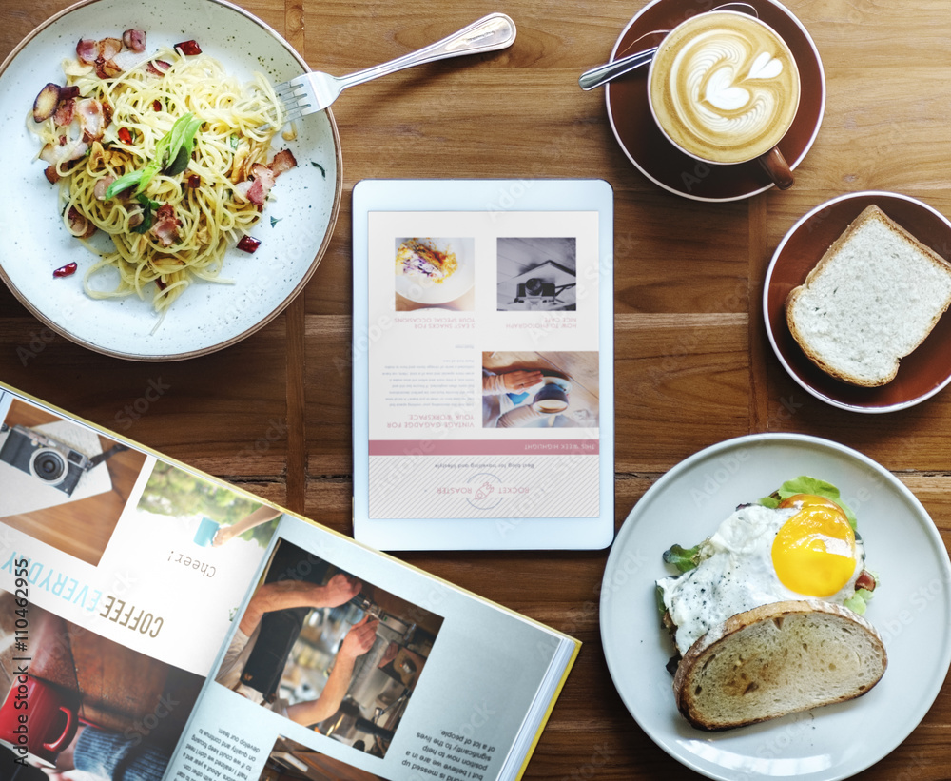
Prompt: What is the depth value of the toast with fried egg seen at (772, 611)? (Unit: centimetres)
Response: 60.9 centimetres

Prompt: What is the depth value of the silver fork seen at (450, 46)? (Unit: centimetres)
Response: 63.2 centimetres

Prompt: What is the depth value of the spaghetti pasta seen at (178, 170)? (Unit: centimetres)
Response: 59.2 centimetres

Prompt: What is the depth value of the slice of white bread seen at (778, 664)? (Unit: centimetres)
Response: 62.9 centimetres

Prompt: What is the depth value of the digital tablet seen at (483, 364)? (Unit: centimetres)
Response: 64.8 centimetres

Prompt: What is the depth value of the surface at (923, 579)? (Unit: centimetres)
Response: 63.8 centimetres

